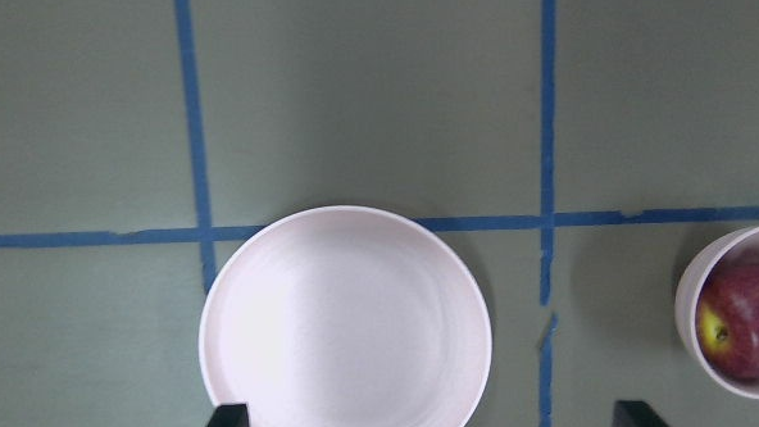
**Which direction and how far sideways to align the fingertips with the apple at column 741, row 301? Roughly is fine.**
Right by 0.21 m

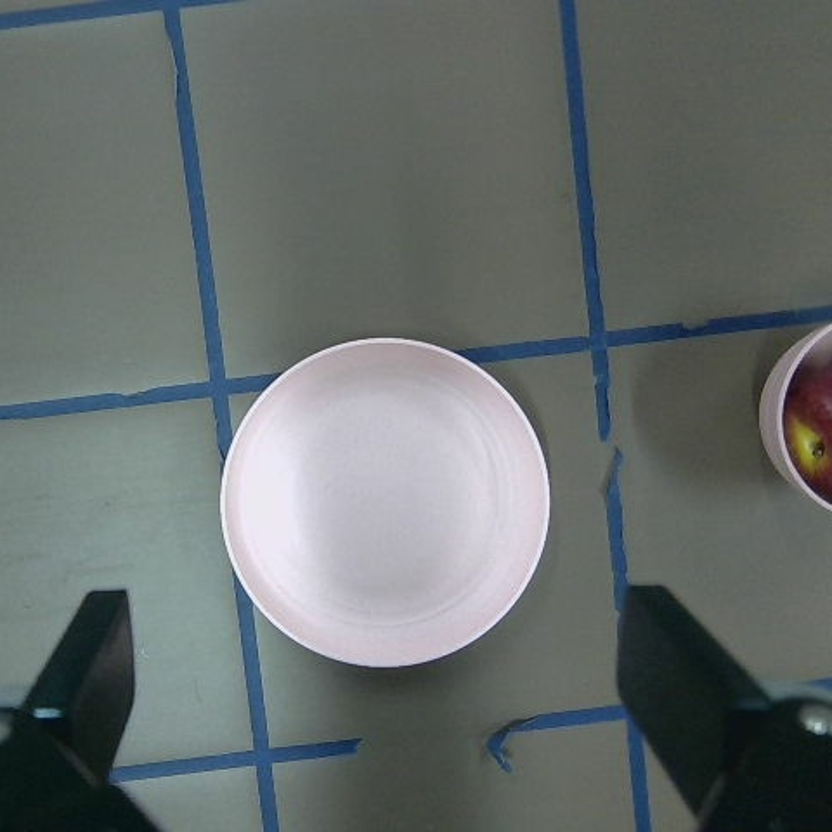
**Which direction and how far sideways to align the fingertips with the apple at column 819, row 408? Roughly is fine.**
Right by 0.27 m

